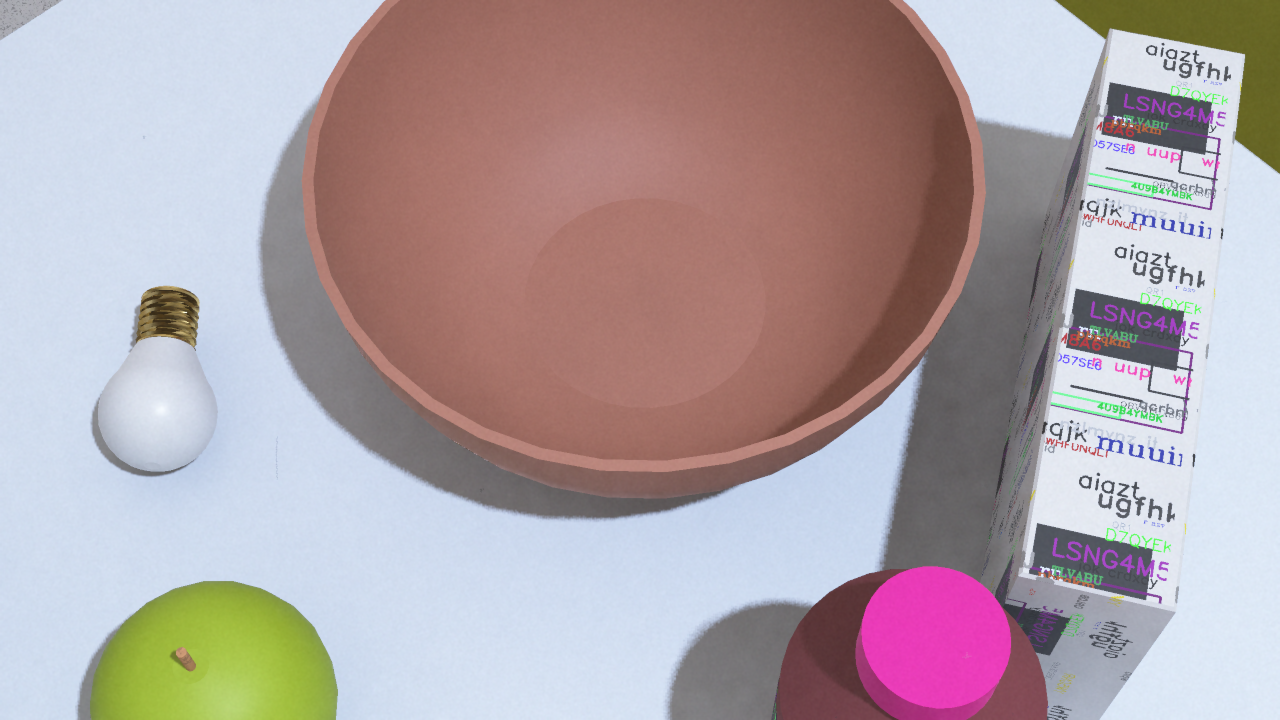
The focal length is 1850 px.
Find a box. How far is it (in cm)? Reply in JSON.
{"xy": [1115, 369], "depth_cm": 43.5}
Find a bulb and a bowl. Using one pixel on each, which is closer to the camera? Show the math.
Bulb: at (160, 388), depth ≈ 50.2 cm
Bowl: at (643, 225), depth ≈ 55.8 cm
Depths: 50.2 < 55.8
Closer: bulb
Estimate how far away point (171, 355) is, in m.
0.512
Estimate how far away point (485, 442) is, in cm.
44.6
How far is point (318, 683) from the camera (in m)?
0.454
